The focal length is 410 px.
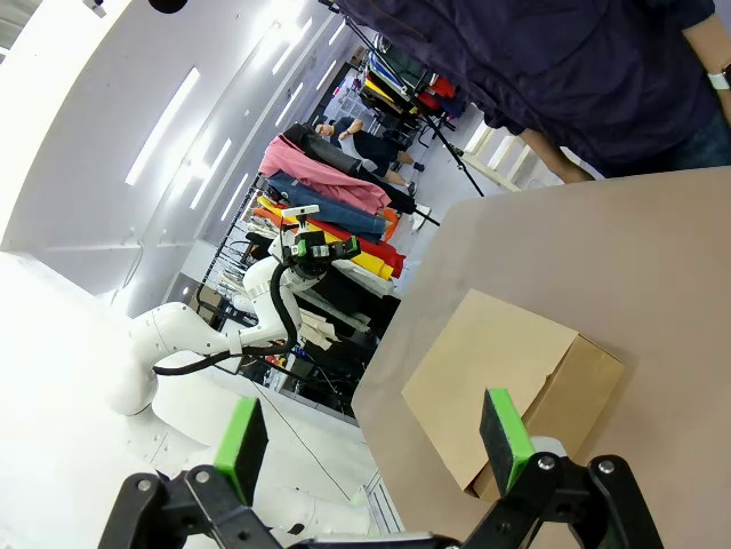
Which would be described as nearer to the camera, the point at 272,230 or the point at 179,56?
the point at 272,230

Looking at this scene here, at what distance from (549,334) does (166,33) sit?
286.8 cm

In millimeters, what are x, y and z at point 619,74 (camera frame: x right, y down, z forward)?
(306, -250, 389)

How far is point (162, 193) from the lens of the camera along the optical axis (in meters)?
3.815

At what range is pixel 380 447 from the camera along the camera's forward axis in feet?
2.550

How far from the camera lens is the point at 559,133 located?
1.764ft

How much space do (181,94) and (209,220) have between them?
278.8 cm

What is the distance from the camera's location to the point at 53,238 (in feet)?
6.949

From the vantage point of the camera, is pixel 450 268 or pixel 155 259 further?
pixel 155 259

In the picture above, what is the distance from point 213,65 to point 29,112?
2085 millimetres

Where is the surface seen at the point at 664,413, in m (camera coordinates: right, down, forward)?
(0.265, 0.116, 0.288)

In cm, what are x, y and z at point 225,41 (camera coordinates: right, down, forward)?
(-125.6, -215.0, 312.9)

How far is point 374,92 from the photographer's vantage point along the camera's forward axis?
15.589ft

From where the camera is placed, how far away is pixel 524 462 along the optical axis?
98 millimetres

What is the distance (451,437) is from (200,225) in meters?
5.749

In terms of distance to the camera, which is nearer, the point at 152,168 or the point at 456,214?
the point at 456,214

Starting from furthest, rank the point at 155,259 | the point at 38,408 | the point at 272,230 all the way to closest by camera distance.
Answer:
1. the point at 155,259
2. the point at 272,230
3. the point at 38,408

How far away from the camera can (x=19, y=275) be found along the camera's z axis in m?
1.568

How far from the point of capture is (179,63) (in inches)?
102.98

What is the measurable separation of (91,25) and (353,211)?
68.86 inches

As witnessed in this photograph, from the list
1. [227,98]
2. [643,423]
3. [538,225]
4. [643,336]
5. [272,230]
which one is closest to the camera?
[643,423]

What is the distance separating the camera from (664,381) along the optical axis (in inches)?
11.95

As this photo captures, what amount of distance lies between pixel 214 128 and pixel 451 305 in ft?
14.109
